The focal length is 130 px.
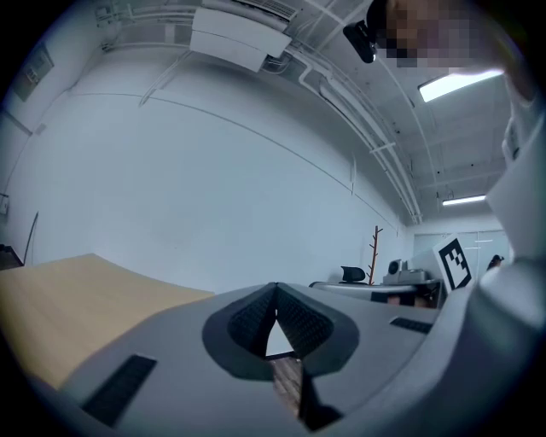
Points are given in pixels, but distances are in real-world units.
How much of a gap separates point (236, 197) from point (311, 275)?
3.272ft

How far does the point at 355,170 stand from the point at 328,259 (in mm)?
1377

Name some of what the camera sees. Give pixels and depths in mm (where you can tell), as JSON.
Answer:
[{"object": "table", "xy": [60, 299]}, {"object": "coat stand", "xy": [374, 253], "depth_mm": 1366}]

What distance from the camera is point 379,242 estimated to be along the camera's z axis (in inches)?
75.11

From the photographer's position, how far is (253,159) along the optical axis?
3.296 ft

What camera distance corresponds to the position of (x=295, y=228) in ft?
3.711

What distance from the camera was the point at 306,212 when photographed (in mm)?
1200

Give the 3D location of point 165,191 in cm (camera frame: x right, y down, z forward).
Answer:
(-72.8, -18.2, 70.3)

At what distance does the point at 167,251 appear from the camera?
27.11 inches

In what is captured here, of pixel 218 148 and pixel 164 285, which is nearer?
pixel 164 285

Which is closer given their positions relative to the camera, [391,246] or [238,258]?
[238,258]

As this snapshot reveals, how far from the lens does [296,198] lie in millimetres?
1161

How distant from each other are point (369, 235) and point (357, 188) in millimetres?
780

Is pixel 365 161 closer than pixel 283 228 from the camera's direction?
No

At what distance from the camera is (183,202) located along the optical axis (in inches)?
29.91

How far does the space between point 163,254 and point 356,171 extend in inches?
95.58

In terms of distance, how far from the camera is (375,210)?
75.50 inches

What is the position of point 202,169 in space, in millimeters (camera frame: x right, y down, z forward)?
(-511, -356, 825)
